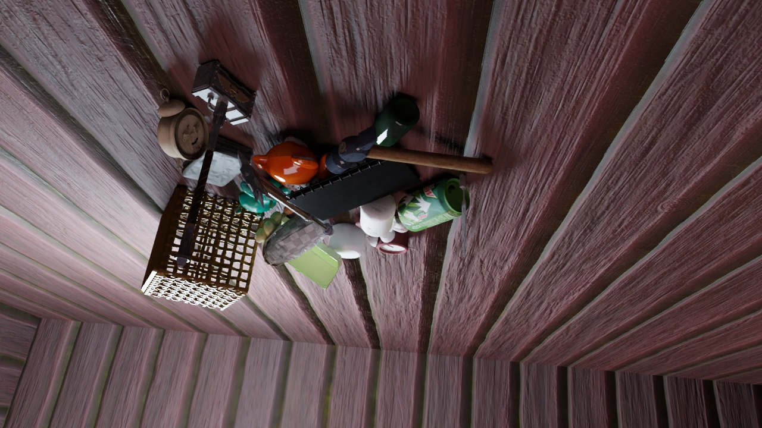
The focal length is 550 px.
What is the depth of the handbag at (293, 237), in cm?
129.9
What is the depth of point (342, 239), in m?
1.385
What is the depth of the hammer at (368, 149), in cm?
95.2
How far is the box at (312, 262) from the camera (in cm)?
141.0
